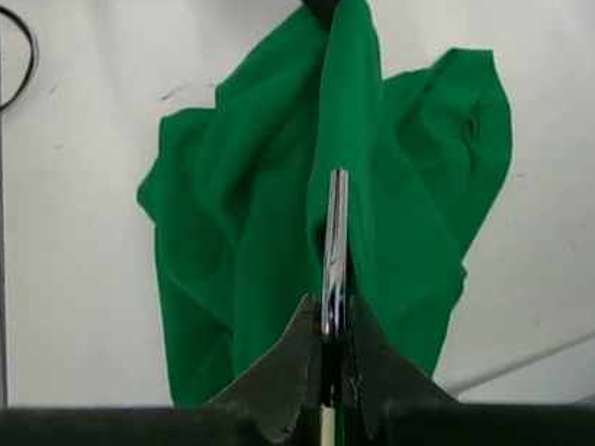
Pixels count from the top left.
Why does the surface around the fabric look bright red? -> It doesn't; it's whitish.
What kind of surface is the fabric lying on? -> A plain, pale surface
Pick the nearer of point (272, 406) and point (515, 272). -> Pretty sure it's point (272, 406).
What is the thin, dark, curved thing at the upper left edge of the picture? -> It looks like part of a dark cable or loop.
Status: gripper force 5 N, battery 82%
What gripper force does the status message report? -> 5 N
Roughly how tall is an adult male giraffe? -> An adult male giraffe is roughly 5 to 5.5 metres tall.
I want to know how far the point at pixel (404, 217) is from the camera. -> Maybe 32.6 cm.
